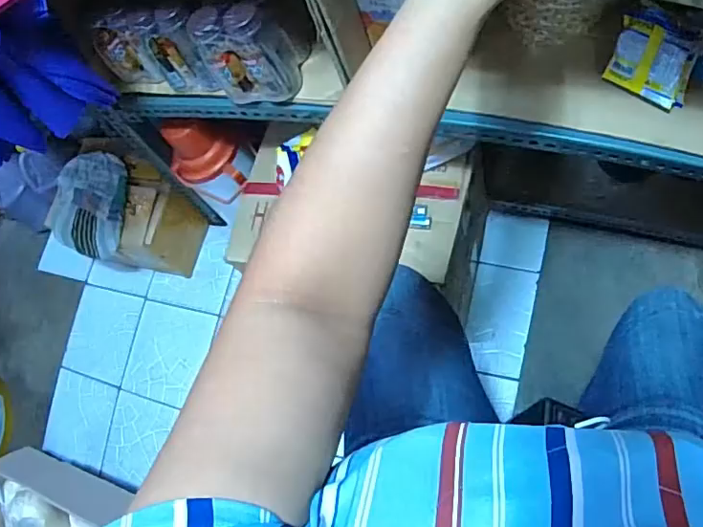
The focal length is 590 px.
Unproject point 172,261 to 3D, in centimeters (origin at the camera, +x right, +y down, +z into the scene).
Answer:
(-36.3, -0.8, 115.3)

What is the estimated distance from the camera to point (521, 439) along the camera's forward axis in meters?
0.278

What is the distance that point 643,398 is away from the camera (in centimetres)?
54.6

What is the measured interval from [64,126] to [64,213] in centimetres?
54.9

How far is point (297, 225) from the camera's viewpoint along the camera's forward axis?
1.094 feet

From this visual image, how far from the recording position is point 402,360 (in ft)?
2.047

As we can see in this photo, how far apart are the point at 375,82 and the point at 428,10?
0.183ft

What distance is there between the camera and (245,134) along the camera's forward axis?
0.911 m

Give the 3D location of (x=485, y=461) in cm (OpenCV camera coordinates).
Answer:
(6.2, 9.4, 26.3)

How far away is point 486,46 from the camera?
2.217 feet

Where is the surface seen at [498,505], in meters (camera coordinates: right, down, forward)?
(0.062, 0.106, 0.237)

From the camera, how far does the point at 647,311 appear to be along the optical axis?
0.651 metres

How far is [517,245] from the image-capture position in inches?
41.24

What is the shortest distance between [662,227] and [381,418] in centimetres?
70.9

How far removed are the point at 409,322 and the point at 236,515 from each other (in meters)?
0.448

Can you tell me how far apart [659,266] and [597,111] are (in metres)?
0.495

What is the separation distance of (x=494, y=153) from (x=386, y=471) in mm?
834

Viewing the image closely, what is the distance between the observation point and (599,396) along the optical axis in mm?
597
